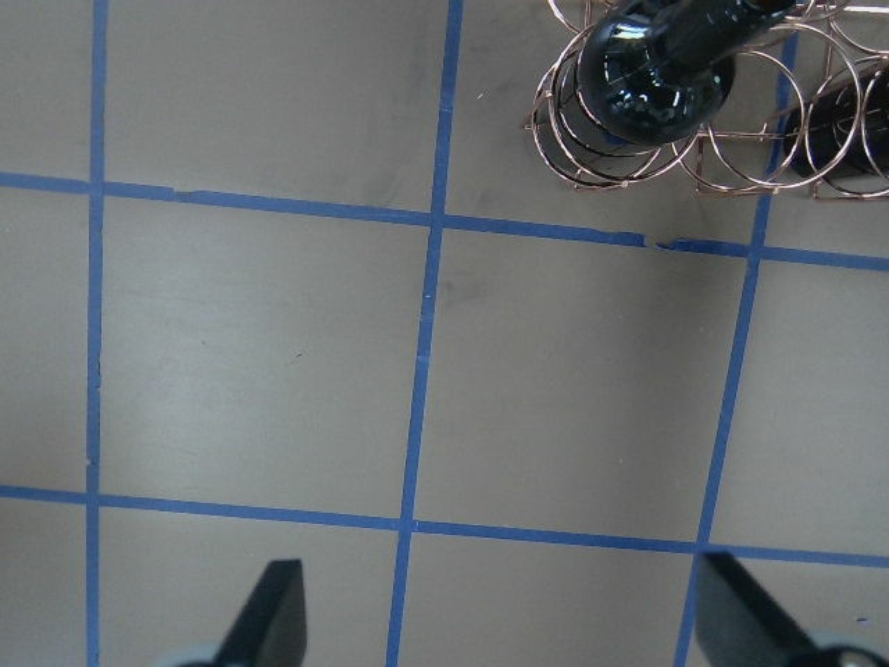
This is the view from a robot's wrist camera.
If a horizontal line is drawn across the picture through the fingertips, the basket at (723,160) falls above it.
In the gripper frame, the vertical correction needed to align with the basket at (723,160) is 15.0 centimetres up.
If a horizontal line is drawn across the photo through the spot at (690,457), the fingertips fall below it.
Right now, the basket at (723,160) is 37.3 centimetres from the gripper tips.
